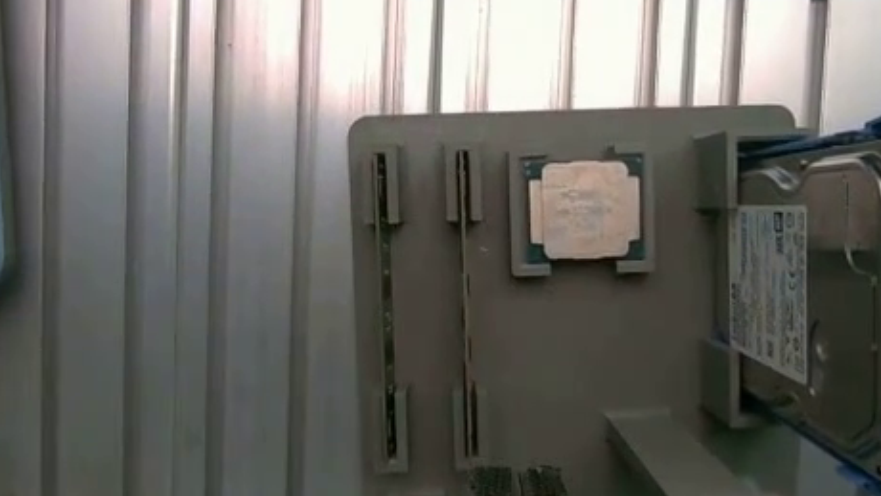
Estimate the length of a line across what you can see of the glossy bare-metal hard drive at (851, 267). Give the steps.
Physical size ≈ 9.8 cm
Edge pixels: (851, 144), (851, 462)
Size in the image = 462 - 144 = 318 px
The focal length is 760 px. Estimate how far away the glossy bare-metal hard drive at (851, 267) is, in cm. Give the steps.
Depth = focal length * physical size / size in the image = 760 * 9.8 / 318 = 23.4 cm
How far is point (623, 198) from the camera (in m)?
0.337
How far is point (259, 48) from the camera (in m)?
0.354
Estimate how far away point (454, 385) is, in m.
0.351
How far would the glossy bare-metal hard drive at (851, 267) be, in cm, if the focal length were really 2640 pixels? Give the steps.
Depth = focal length * physical size / size in the image = 2640 * 9.8 / 318 = 81.4 cm
